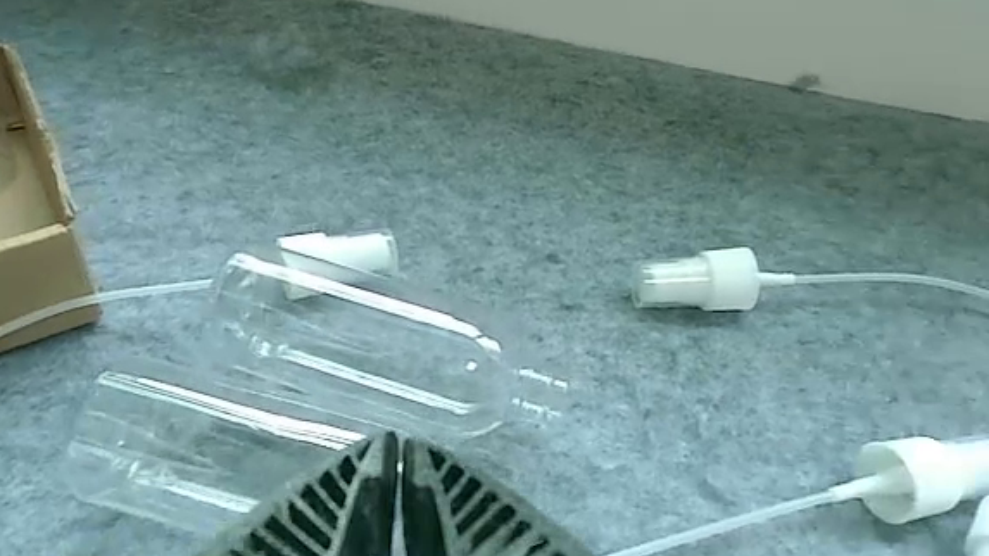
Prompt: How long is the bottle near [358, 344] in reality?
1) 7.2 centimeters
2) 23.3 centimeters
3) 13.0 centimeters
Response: 3

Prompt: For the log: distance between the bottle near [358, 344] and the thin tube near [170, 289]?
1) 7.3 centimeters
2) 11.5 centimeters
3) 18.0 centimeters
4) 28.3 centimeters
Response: 1

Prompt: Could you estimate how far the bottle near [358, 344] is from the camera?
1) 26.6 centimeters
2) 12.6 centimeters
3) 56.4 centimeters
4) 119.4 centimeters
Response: 1

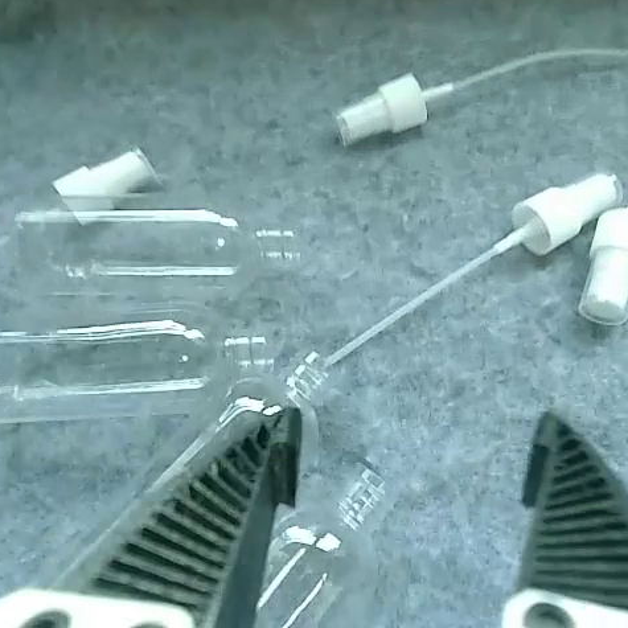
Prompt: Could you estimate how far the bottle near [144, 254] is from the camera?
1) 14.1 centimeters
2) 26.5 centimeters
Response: 2

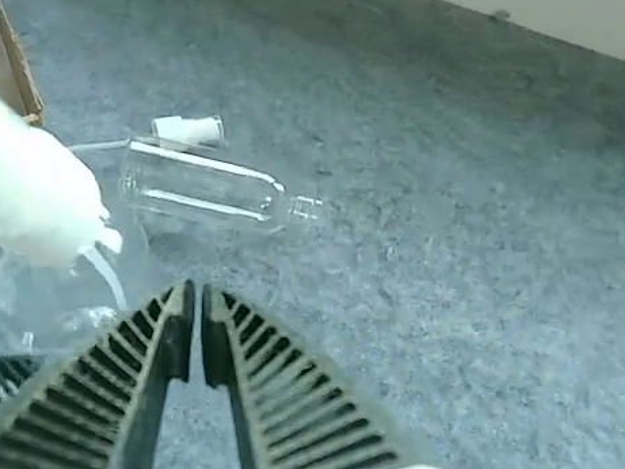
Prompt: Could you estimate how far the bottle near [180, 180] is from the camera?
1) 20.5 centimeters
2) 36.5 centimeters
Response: 2

